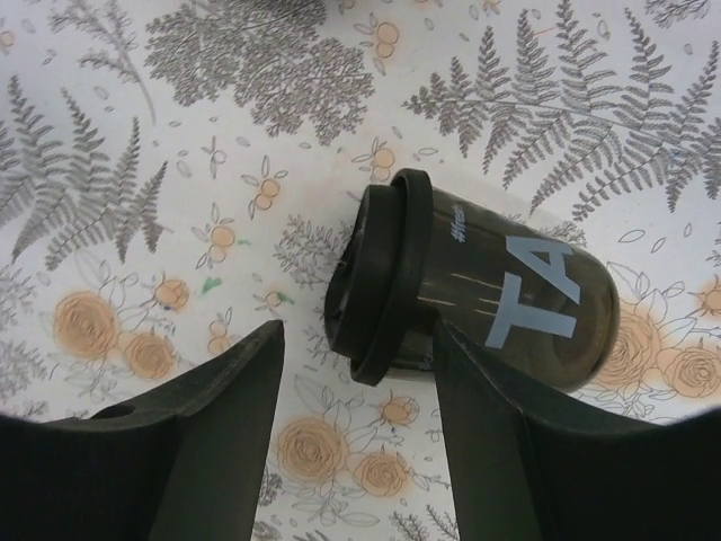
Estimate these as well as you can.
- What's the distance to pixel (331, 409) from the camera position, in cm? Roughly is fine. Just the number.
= 24
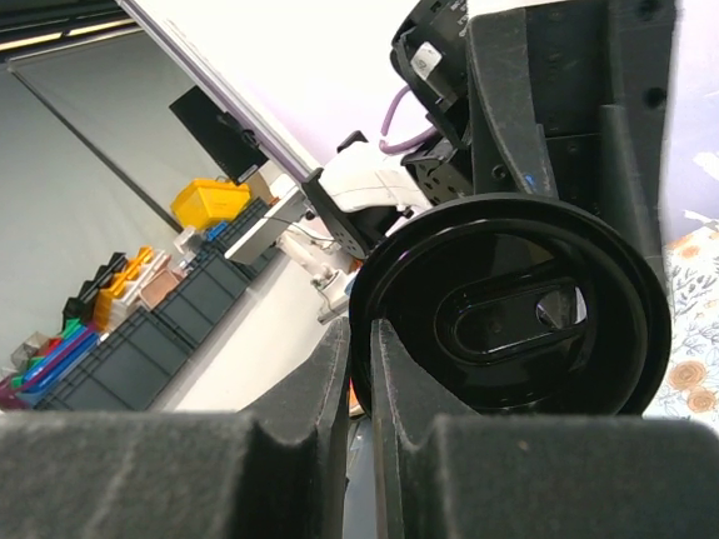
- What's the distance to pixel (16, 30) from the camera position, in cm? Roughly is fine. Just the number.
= 290
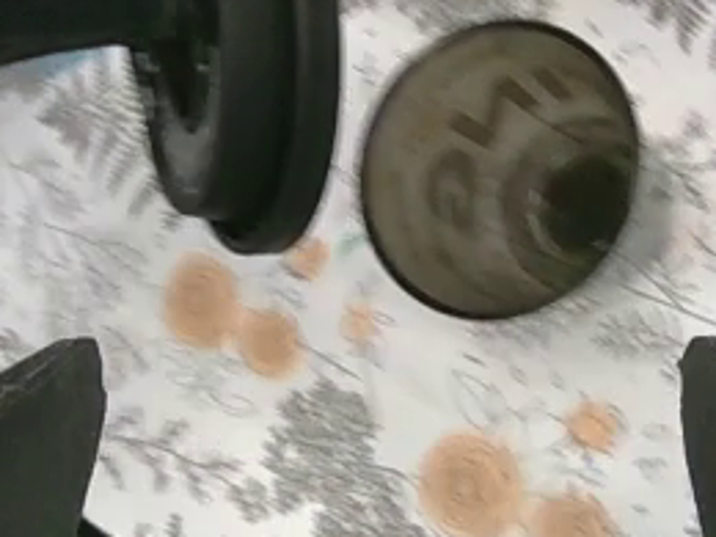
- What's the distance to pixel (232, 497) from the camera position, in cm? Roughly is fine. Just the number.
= 46
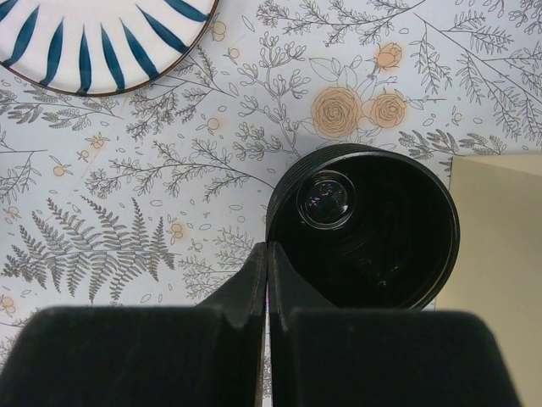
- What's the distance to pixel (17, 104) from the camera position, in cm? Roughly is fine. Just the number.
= 26
